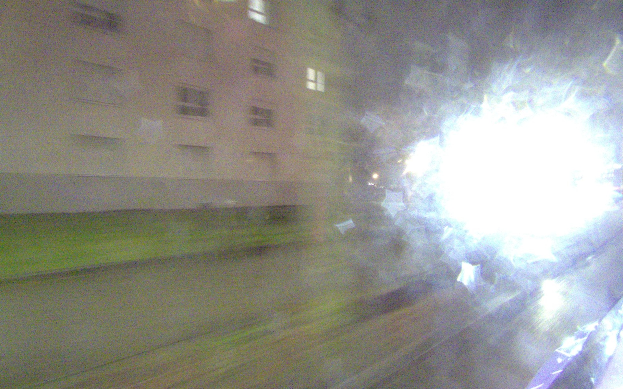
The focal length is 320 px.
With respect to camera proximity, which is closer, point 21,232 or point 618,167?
point 21,232

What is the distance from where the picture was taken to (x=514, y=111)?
116ft

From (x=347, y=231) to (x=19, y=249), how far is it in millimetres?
6874

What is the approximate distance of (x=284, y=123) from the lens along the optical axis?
717 inches

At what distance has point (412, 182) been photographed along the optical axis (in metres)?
5.41

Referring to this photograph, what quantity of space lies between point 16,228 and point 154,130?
6.93 metres

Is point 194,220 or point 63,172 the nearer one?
point 194,220

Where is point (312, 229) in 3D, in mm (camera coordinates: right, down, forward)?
(149, 1023, 8781)

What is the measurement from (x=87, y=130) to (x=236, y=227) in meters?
7.65

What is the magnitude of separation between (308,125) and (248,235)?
12.6m

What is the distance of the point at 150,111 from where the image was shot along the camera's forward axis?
537 inches

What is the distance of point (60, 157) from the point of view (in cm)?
1168

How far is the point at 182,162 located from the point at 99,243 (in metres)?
8.91

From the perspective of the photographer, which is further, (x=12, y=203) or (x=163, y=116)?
(x=163, y=116)

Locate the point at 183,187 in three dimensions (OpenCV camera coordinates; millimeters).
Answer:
(-5621, -149, 14572)

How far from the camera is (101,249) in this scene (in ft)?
19.3

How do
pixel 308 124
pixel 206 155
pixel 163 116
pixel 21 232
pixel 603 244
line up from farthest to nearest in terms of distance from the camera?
pixel 308 124, pixel 206 155, pixel 163 116, pixel 603 244, pixel 21 232

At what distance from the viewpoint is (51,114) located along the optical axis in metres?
11.5

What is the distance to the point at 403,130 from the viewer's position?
5985 cm

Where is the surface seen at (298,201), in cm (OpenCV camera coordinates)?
(-54, 60, 1897)

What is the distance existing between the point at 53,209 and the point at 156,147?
4.25 metres

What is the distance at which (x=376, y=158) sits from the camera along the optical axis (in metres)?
56.2

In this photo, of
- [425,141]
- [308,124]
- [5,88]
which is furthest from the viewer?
[425,141]
